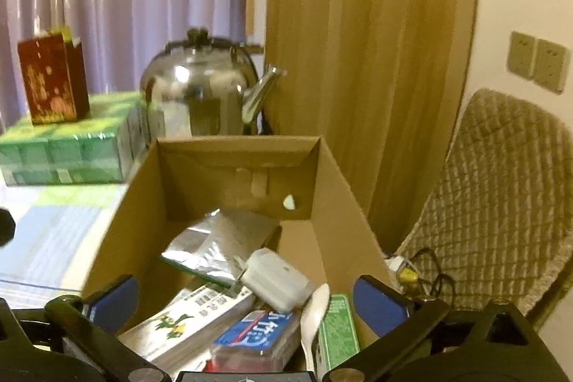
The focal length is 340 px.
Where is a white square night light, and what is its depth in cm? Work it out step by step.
Pixel: (276, 280)
Opposite edges: (247, 258), (304, 304)
Size in the image = √((304 - 247)² + (304 - 258)²) = 73 px
True size ≈ 6.8 cm
Distance = focal length · true size / size in the image = 340 · 6.8 / 73 = 31.7 cm
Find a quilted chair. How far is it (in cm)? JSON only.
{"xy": [508, 199], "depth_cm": 48.5}
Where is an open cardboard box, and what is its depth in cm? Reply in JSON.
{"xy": [343, 181], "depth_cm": 32.6}
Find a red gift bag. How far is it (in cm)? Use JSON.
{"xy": [52, 85], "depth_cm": 50.6}
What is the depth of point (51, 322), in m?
0.07
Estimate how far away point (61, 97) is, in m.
0.52
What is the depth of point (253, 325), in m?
0.27
